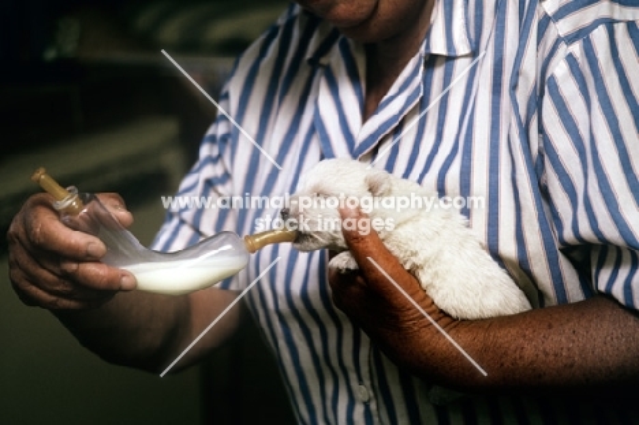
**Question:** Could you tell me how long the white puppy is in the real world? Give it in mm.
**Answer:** around 206 mm

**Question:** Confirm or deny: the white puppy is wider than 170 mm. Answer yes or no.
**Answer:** no

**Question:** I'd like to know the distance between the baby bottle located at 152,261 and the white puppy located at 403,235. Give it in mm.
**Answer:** around 202 mm

